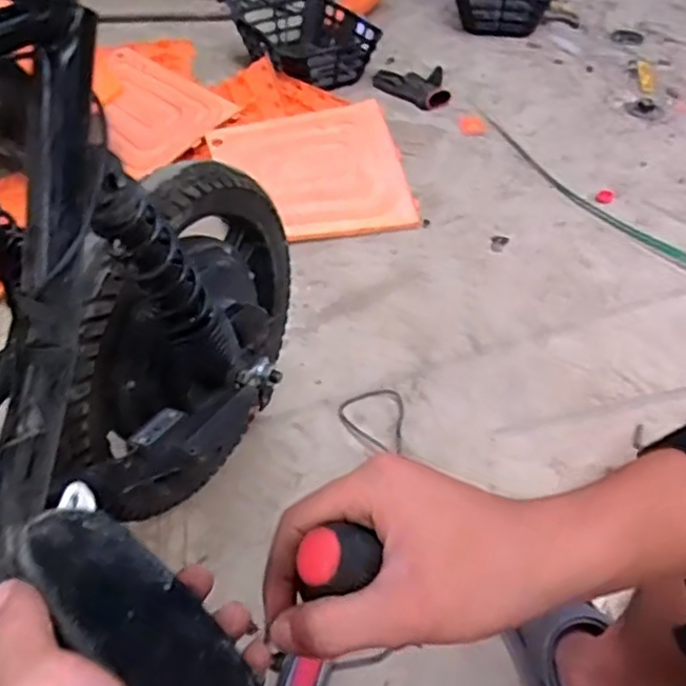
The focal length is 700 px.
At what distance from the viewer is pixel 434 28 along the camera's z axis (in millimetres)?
1829

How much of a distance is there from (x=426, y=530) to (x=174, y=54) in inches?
59.99

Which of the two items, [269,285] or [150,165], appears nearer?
[269,285]

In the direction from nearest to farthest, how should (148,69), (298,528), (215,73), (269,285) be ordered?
(298,528), (269,285), (148,69), (215,73)

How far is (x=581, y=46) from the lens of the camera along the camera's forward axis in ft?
5.990

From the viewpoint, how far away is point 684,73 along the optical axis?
1.730 m

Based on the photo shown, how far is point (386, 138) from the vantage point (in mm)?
1252

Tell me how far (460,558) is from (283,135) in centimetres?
107.7

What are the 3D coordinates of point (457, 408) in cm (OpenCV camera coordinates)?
(15.3, 8.8, 93.7)

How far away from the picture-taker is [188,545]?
77.6 centimetres

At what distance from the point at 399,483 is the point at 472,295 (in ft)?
2.790

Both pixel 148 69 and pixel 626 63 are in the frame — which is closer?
pixel 148 69

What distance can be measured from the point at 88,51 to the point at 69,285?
0.415 ft

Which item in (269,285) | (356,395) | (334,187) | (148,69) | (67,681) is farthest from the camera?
(148,69)

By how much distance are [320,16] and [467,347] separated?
1.126m

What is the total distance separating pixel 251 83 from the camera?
1.414 metres

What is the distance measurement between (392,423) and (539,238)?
1.631ft

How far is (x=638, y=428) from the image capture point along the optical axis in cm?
91.5

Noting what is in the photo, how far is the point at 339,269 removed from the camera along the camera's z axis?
3.753ft

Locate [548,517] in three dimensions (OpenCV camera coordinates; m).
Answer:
(0.082, 0.070, 0.279)

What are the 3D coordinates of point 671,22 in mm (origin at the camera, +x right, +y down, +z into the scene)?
(948, -924, 2011)

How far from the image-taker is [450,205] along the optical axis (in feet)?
4.132

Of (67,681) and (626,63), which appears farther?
(626,63)
